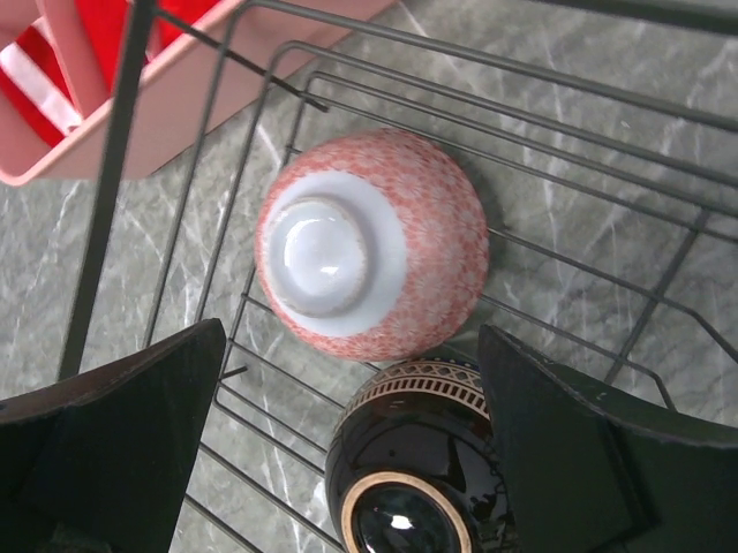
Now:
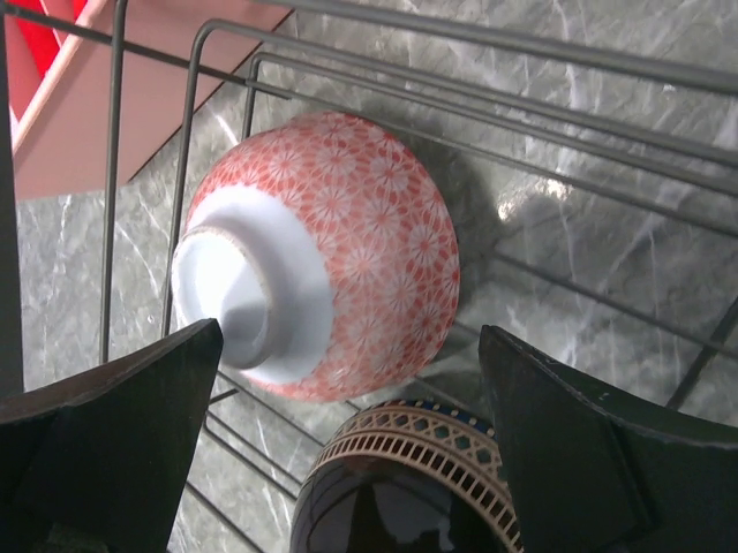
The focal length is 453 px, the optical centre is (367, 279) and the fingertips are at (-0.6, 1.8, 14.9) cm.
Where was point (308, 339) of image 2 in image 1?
[384, 290]
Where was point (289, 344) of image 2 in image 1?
[369, 294]
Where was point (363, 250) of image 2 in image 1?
[431, 221]
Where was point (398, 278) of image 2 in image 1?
[453, 246]
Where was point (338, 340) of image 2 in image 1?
[407, 292]
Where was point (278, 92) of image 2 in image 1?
[324, 104]
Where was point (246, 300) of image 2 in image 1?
[341, 253]
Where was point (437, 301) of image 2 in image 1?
[474, 271]
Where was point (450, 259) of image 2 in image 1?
[482, 241]
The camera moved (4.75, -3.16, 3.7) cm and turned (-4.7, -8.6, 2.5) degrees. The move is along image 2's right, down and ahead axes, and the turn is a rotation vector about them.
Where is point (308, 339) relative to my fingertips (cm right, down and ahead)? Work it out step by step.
Match in image 1: (384, 290)
Lens distortion: small
Corrected for the turn = (384, 290) rotated by (4.7, 8.6, -2.5) degrees = (453, 250)
Shift in x = 453 − 308 = 145 px
Pixels from centre = 453 − 367 = 86 px
Depth = (focal length × move right − pixels from centre × move ahead) ÷ shift = (453 × 4.75 − 86 × 3.7) ÷ 145 = (2151.75 − 318.2) ÷ 145 = 1833.55 ÷ 145 = 12.6 cm
Right of the camera = (x − centre x) × depth ÷ focal length = (308 − 367) × 12.6 ÷ 453 = -1.6 cm
Down from the camera = (y − centre y) × depth ÷ focal length = (339 − 279) × 12.6 ÷ 453 = 1.7 cm
From the fingertips = (right, down, depth) − fingertips = (-1.6, 1.7, 12.6) − (-0.6, 1.8, 14.9) = (-1.0, -0.1, -2.3) cm
Would the fingertips close on that exact spot? no
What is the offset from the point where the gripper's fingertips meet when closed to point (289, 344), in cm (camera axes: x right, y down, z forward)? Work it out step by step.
Match in image 1: (369, 294)
Lens distortion: small
Corrected for the turn = (369, 294) rotated by (4.7, 8.6, -2.5) degrees = (437, 255)
Shift in x = 437 − 289 = 148 px
Pixels from centre = 437 − 367 = 70 px
Depth = (focal length × move right − pixels from centre × move ahead) ÷ shift = (453 × 4.75 − 70 × 3.7) ÷ 148 = (2151.75 − 259) ÷ 148 = 1892.75 ÷ 148 = 12.8 cm
Right of the camera = (x − centre x) × depth ÷ focal length = (289 − 367) × 12.8 ÷ 453 = -2.2 cm
Down from the camera = (y − centre y) × depth ÷ focal length = (344 − 279) × 12.8 ÷ 453 = 1.8 cm
From the fingertips = (right, down, depth) − fingertips = (-2.2, 1.8, 12.8) − (-0.6, 1.8, 14.9) = (-1.6, 0.0, -2.1) cm
Would the fingertips close on that exact spot? maybe
